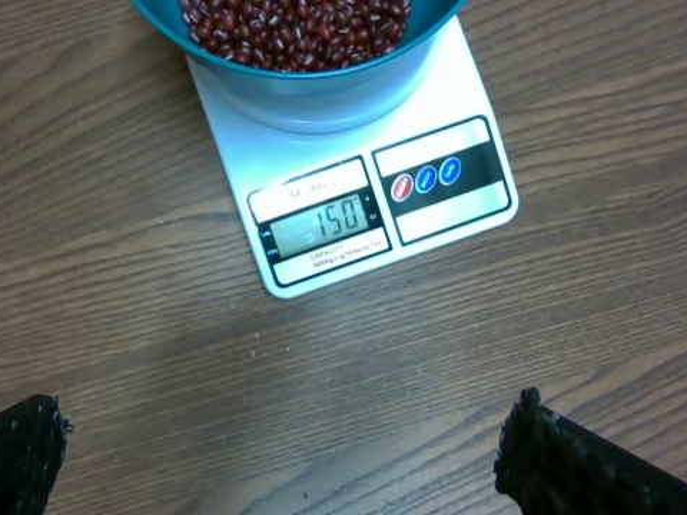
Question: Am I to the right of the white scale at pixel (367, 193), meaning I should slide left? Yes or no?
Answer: No.

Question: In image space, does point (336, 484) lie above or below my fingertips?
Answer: Point (336, 484) appears below the fingertips in the picture.

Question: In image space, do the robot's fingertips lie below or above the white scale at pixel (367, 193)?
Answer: In the image, the robot's fingertips are below the white scale at pixel (367, 193).

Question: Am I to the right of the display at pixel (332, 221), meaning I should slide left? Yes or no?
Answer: No.

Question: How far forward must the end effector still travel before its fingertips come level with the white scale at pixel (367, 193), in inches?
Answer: That'd be 7.0 in.

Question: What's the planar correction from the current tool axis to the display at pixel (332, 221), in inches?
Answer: You'd move 0.9 in right and 0.9 in down.

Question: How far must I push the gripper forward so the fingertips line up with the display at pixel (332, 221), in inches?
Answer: Roughly 6.7 in.

